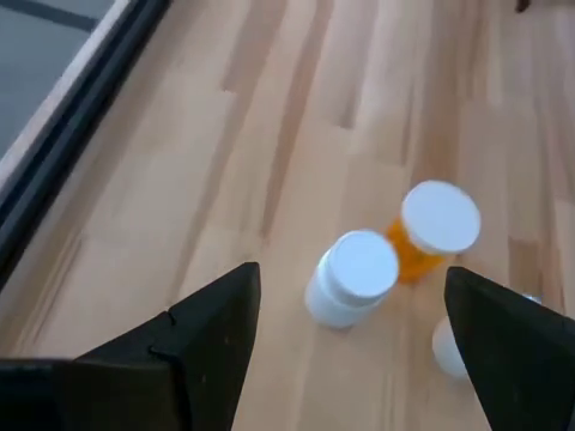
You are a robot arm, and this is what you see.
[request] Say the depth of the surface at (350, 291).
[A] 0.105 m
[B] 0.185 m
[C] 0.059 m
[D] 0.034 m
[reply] B
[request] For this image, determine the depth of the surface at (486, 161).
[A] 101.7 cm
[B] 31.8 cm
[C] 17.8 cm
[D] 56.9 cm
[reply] B
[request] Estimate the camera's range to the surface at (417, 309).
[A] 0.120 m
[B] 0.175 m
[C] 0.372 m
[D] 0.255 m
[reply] D
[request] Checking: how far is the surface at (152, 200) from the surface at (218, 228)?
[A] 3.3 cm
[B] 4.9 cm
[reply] B
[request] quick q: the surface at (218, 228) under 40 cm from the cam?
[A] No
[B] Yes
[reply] B
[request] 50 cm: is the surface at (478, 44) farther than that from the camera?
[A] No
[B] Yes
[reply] A
